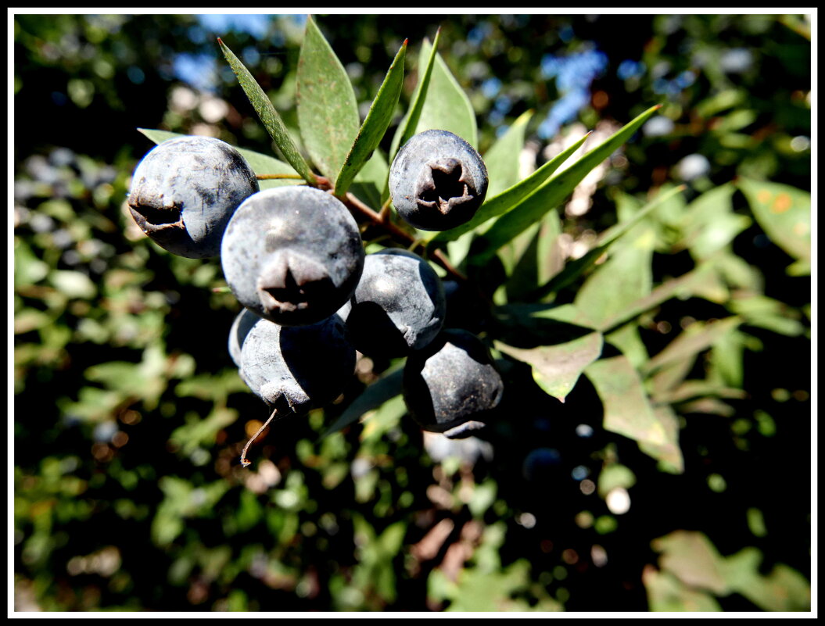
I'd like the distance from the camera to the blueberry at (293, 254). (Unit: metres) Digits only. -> 0.038
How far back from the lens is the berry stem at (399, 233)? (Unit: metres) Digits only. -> 0.053
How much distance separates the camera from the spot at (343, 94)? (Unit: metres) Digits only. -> 0.048
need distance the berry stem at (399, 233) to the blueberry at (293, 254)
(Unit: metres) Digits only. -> 0.017
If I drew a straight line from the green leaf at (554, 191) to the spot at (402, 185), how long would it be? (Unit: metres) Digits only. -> 0.014
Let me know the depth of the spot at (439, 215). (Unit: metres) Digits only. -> 0.041
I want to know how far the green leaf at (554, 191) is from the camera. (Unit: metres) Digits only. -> 0.047
